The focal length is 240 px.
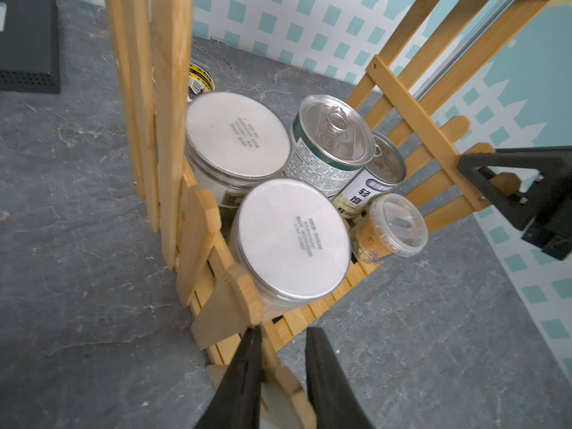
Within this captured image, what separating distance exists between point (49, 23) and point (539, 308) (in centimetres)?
89.4

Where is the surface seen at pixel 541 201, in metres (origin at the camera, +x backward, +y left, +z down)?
(-0.210, -0.220, -0.011)

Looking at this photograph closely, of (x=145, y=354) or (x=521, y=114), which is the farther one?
(x=521, y=114)

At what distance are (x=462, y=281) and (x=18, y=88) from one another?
63.6 centimetres

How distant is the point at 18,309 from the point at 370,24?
2.196 feet

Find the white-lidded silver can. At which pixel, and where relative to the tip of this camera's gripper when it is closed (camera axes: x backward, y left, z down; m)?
[291, 237], offset (-0.046, -0.005, -0.035)

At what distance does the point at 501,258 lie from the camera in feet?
1.777

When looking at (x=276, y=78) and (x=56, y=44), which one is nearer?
(x=56, y=44)

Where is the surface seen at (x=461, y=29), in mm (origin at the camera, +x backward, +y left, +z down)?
(-205, -151, -150)

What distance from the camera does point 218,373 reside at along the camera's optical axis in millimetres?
176

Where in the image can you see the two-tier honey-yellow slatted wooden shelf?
[164, 111]

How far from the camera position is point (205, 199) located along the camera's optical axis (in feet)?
0.325

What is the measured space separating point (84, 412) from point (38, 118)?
26.1cm

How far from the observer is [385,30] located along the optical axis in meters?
0.520

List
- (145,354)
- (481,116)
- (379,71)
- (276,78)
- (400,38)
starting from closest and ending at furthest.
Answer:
(145,354)
(400,38)
(379,71)
(276,78)
(481,116)

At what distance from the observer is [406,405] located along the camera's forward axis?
0.270 m

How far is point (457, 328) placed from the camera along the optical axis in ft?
1.158

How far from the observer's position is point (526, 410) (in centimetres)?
33.6

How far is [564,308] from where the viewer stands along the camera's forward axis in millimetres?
459
